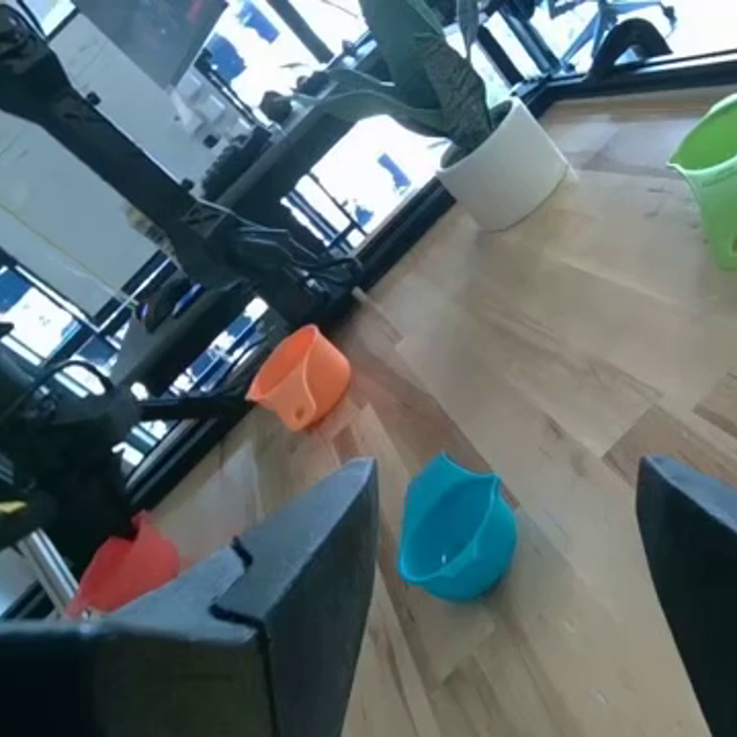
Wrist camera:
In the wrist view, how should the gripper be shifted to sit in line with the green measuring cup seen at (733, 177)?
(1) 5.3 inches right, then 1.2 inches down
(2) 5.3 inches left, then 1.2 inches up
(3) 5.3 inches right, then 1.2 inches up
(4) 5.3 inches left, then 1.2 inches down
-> 3
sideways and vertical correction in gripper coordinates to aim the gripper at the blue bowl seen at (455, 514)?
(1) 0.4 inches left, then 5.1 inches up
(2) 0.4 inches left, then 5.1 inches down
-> 2
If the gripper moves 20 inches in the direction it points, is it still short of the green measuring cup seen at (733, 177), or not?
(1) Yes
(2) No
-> 2
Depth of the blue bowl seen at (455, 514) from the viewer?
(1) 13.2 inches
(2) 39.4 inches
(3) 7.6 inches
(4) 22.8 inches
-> 1
